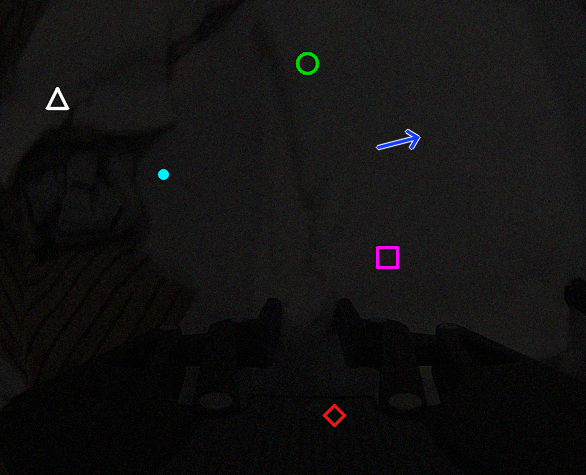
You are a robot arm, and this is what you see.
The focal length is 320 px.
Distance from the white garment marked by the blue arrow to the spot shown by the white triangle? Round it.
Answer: about 9 inches
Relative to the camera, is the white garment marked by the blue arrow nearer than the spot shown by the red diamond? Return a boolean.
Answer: false
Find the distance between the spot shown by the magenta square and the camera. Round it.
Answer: about 7 inches
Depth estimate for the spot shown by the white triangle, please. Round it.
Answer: about 5 inches
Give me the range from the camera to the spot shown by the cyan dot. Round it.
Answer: about 7 inches
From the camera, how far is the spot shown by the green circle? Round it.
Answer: about 7 inches
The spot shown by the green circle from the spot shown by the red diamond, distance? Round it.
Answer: about 8 inches
